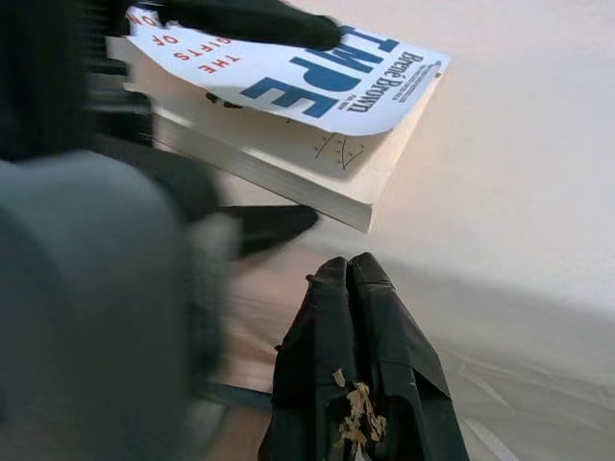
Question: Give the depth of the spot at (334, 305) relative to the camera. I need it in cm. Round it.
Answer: 7

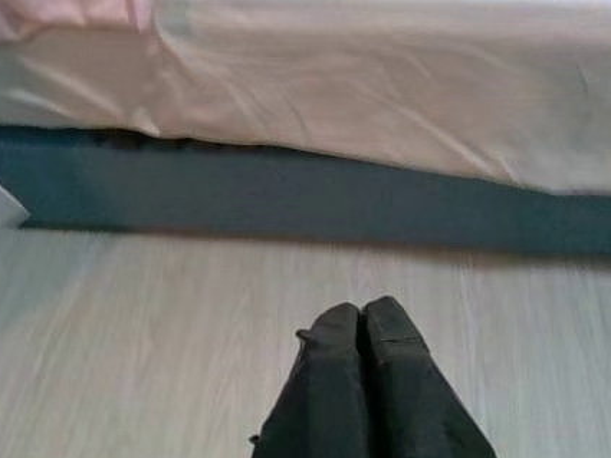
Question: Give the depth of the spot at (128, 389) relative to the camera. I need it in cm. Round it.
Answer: 84

